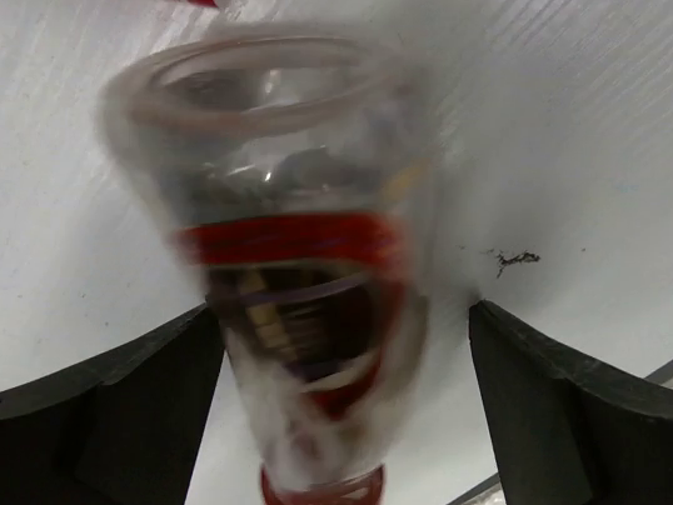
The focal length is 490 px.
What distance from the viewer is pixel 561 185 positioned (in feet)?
0.408

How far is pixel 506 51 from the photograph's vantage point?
108mm

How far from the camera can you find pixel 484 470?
18.8 centimetres

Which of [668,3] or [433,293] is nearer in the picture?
[668,3]

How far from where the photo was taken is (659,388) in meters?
0.079

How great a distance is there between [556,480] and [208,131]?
10.0 cm

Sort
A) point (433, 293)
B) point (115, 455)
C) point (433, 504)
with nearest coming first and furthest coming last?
point (115, 455) < point (433, 293) < point (433, 504)

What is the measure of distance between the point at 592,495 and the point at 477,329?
0.071 m

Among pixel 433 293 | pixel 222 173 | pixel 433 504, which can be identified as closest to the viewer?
pixel 222 173

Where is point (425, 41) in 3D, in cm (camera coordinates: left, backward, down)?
(-2.0, -10.7, -4.7)

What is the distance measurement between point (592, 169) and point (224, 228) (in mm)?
94

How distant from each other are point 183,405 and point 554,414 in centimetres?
8.7

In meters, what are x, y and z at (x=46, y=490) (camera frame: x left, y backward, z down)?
(0.042, -0.072, 0.034)

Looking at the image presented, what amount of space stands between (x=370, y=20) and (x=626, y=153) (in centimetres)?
7.1

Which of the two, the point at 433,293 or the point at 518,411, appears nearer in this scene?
the point at 518,411

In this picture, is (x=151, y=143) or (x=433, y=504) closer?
(x=151, y=143)

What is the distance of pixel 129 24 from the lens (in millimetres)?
108

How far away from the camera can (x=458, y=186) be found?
0.412 ft

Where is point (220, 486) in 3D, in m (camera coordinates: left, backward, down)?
(0.046, -0.196, 0.093)

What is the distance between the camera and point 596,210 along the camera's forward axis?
128 mm

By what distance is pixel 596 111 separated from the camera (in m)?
0.114

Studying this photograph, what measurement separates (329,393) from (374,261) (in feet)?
0.127

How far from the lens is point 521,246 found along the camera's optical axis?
134mm
